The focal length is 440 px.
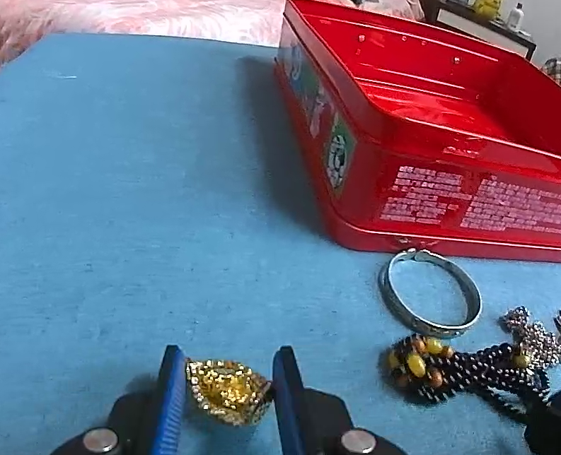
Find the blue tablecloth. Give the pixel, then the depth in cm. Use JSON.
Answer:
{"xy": [57, 231], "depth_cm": 17.2}

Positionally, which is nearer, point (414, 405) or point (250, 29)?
point (414, 405)

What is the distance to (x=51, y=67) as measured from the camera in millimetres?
309

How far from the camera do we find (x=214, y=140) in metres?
0.25

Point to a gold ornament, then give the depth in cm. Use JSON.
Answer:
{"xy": [227, 391], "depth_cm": 11.7}

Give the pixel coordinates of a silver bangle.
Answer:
(430, 292)

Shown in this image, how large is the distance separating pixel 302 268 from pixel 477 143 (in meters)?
0.09

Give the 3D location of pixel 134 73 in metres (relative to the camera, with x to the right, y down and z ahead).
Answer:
(-0.112, -0.124, 0.315)

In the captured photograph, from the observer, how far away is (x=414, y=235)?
19.7 centimetres

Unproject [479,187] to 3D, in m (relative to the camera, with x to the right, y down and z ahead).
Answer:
(0.090, -0.019, 0.182)

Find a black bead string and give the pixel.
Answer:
(464,369)

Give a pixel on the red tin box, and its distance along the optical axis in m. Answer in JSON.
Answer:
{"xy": [496, 203], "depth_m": 0.189}

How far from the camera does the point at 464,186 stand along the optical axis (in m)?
0.18

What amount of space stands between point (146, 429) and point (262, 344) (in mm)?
75

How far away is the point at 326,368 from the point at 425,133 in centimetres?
9.6

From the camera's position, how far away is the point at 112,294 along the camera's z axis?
15.3cm

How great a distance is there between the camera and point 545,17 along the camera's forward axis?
179.4cm

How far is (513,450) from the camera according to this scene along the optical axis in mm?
132

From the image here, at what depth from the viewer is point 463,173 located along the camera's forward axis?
176 millimetres

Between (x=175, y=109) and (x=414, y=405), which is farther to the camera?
(x=175, y=109)

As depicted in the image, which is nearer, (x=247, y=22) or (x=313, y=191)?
(x=313, y=191)

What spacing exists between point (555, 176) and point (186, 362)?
0.19 m
